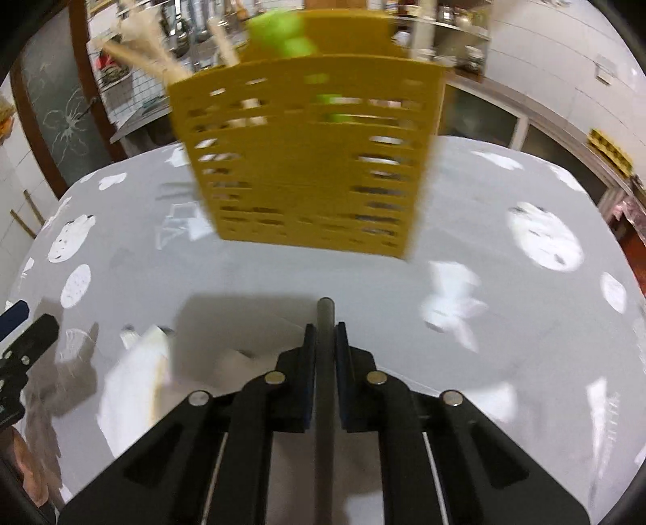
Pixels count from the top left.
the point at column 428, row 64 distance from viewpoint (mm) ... 74
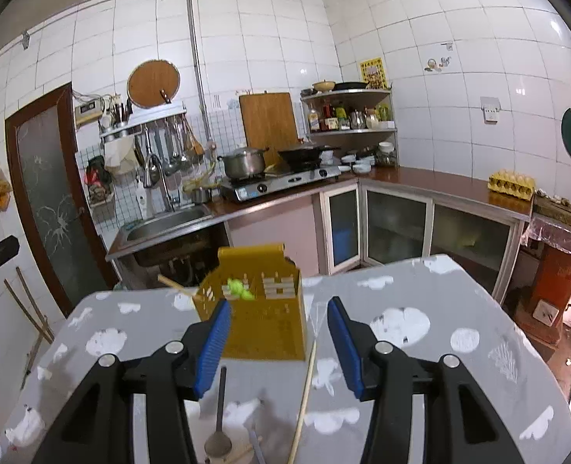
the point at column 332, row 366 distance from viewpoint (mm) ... 314
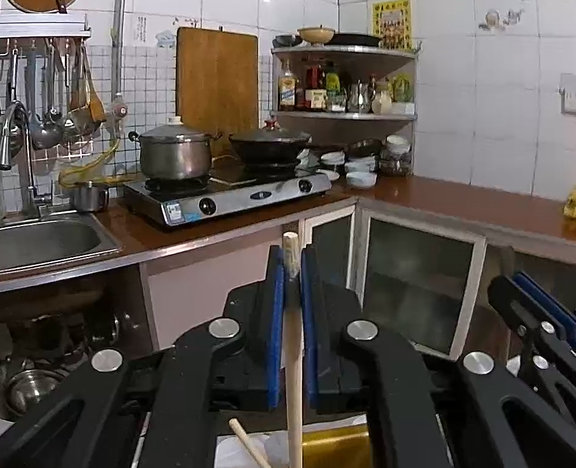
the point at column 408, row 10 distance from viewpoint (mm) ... 1646
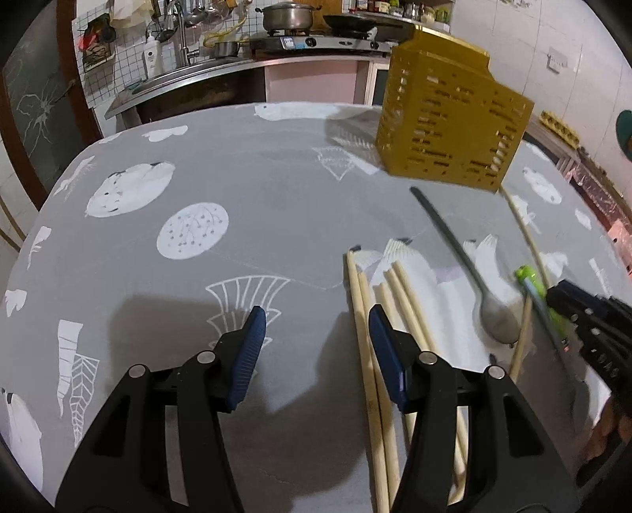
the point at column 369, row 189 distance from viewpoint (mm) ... 211
